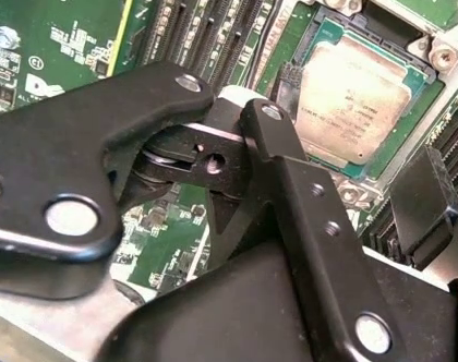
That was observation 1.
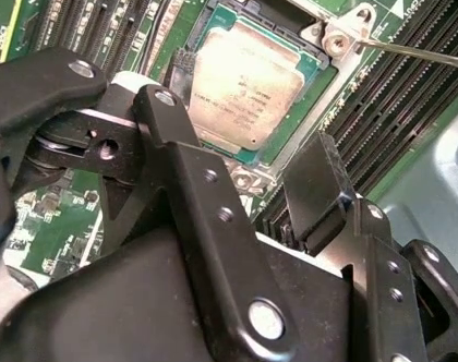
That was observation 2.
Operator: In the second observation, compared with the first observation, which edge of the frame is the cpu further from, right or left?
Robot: Right.
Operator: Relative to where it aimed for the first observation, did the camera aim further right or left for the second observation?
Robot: Right.
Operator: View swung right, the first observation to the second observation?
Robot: Yes.
